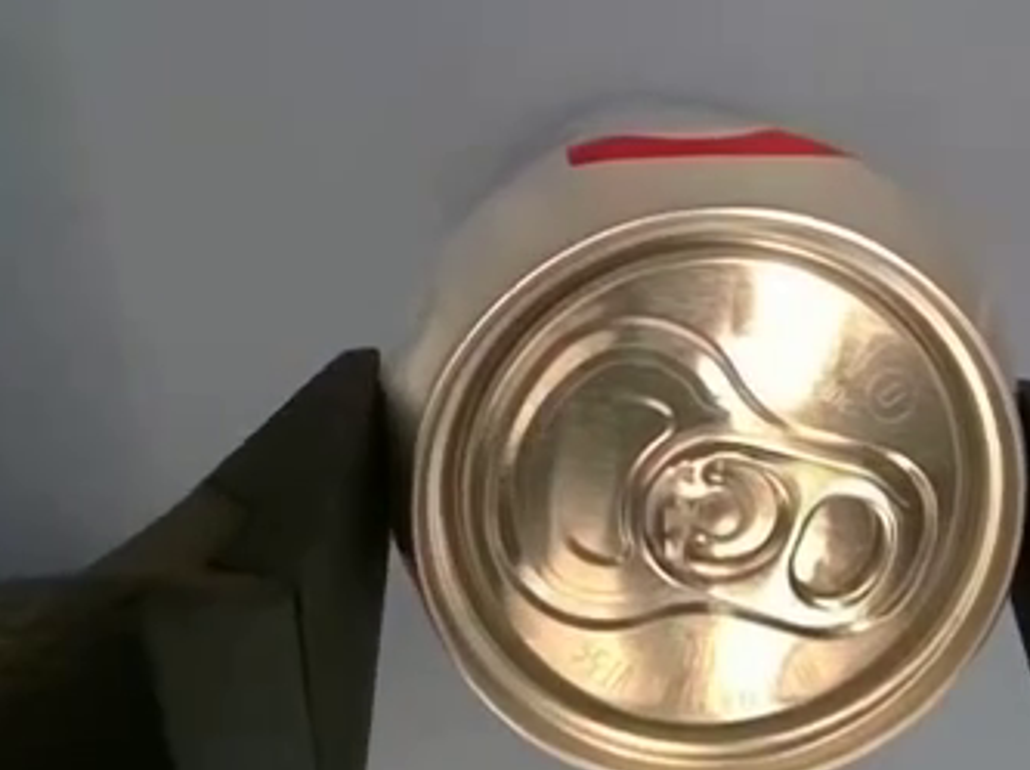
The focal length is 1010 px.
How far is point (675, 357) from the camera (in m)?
0.084
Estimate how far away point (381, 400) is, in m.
0.096
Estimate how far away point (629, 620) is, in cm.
8.6
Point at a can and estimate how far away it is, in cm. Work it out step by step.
Location: (700, 385)
Endpoints: (407, 487), (1012, 416)
Size in the image = sqrt((1012 - 407)**2 + (487 - 416)**2) = 609 px
Real size ~ 5.2 cm
Distance from the camera = focal length * real size / size in the image = 1010 * 5.2 / 609 = 8.6 cm
